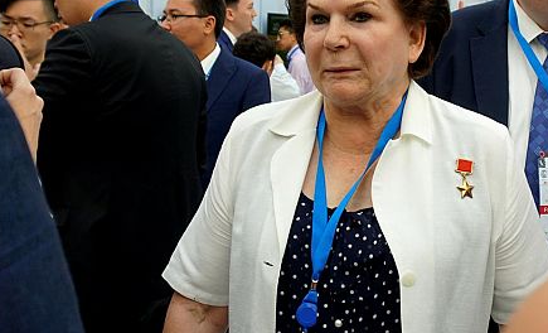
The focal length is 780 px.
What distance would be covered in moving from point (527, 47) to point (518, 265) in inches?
59.6

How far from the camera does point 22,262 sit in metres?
0.76

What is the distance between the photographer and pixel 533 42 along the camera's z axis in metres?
3.20

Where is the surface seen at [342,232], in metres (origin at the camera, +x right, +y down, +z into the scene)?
(0.16, 0.16, 1.88)

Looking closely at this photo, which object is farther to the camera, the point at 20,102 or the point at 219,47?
the point at 219,47

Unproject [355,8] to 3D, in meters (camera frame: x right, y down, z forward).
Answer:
(0.23, -0.44, 2.14)

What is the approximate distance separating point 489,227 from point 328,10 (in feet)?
2.50

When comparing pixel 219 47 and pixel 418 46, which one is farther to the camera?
pixel 219 47

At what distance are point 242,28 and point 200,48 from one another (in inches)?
80.5

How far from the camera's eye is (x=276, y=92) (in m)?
6.90

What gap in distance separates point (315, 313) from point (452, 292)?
32cm

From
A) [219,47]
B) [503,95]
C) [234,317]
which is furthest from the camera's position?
[219,47]

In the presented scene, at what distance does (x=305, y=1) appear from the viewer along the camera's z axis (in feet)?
7.62

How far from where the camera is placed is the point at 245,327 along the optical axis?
1.89 m

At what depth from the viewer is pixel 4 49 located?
3.69m

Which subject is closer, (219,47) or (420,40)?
(420,40)

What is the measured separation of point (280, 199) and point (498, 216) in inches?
21.1

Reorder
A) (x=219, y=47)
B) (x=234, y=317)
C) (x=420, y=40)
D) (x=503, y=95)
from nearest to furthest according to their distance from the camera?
(x=234, y=317), (x=420, y=40), (x=503, y=95), (x=219, y=47)

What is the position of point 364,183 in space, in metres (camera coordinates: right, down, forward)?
(0.23, 0.04, 1.97)

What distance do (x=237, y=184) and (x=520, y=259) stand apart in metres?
0.73

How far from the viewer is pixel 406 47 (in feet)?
7.23

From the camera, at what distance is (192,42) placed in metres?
5.07

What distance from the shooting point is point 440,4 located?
2.26 metres
